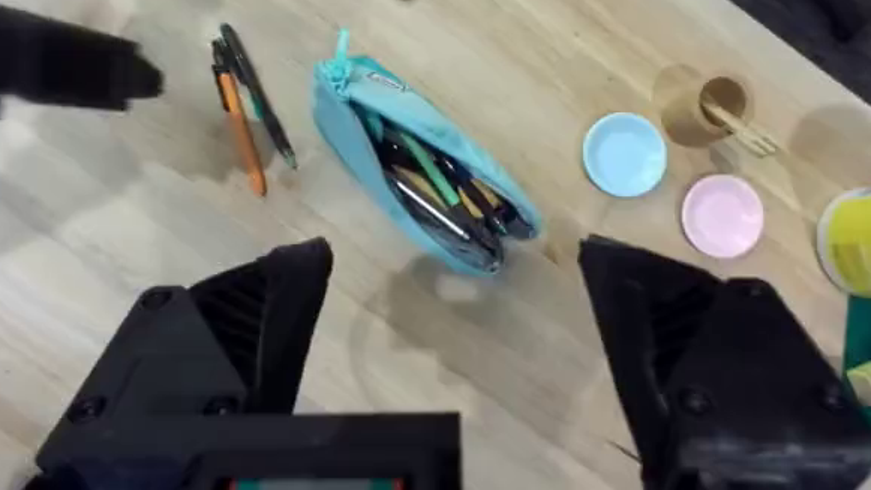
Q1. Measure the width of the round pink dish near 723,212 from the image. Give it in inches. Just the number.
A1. 3

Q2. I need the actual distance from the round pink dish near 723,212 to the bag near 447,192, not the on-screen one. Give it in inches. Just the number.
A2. 11

